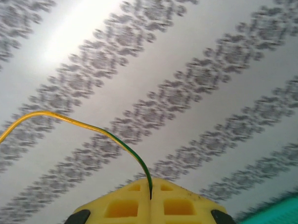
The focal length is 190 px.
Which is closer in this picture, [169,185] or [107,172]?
[169,185]

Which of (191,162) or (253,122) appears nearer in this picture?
(253,122)

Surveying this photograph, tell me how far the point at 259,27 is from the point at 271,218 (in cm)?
42.0

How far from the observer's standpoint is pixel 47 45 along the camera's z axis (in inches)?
12.48

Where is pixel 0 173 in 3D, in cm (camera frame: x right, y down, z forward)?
(-34.9, 14.3, 44.6)

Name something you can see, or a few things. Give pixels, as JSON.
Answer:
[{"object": "yellow-and-green cable", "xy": [67, 119]}]

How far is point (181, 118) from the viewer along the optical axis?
0.371 metres

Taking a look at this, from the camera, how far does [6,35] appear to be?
312 mm

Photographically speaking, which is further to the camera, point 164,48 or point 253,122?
point 253,122

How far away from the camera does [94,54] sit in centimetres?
32.1

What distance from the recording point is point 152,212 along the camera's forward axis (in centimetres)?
6.6

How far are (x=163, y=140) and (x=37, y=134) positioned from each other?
0.260 meters

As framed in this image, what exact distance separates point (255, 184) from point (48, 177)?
48.7 cm

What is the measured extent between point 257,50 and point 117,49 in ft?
0.751

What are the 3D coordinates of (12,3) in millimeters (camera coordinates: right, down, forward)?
(-205, -163, 292)

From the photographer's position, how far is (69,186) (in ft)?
1.509

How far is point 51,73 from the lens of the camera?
338 mm

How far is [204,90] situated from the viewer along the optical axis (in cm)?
34.4
